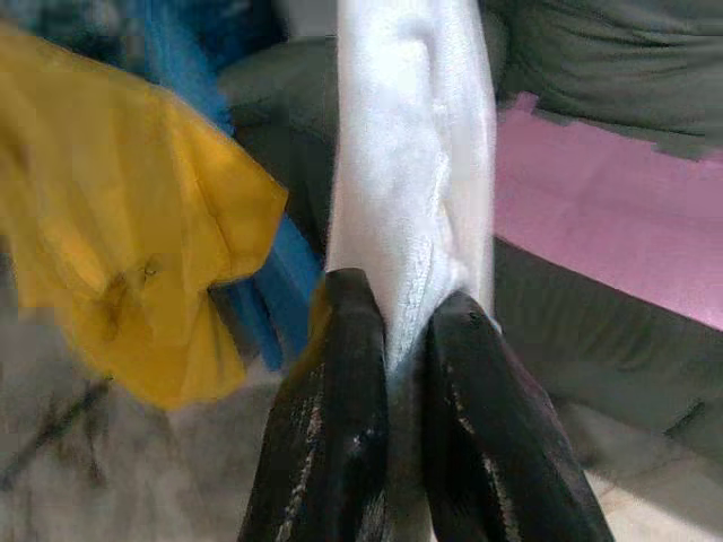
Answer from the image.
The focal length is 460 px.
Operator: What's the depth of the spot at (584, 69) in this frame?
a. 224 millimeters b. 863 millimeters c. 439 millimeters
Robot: b
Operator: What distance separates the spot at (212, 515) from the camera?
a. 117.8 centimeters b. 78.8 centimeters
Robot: b
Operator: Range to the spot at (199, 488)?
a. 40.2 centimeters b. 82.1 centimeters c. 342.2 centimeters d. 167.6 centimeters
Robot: b
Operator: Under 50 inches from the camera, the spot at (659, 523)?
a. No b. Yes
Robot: b
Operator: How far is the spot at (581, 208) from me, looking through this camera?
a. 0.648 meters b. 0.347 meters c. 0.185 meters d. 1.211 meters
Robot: a
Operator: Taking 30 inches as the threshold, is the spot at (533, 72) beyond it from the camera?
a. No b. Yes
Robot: b
